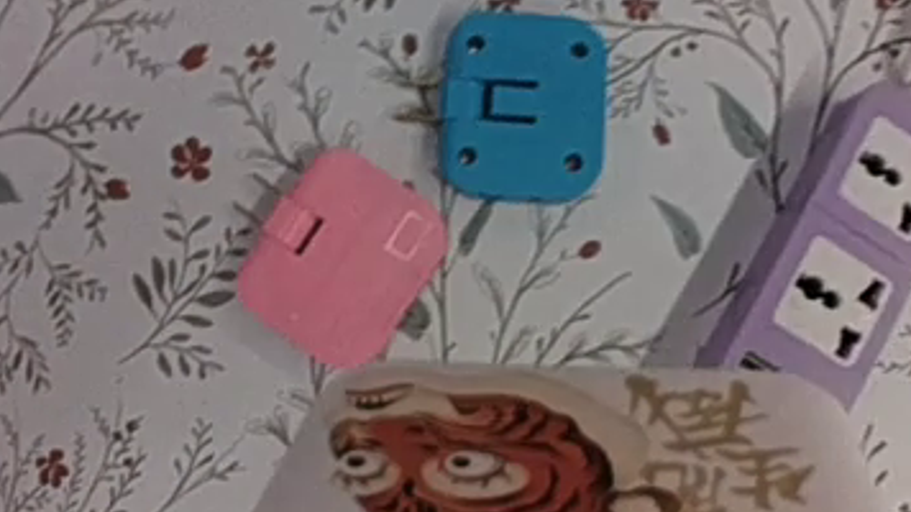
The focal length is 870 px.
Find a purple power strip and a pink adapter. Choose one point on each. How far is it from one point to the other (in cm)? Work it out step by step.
Purple power strip: at (843, 254), depth ≈ 28.4 cm
Pink adapter: at (346, 252), depth ≈ 28.4 cm
Difference in the image plane ≈ 16.6 cm
Depth difference = 28.4 - 28.4 = 0.0 cm
Straight-line distance = √(difference in the image plane² + depth difference²) = √(16.6² + 0.0²) = 16.6 cm
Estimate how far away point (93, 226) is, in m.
0.293
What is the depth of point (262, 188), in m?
0.300
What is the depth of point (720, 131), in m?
0.317
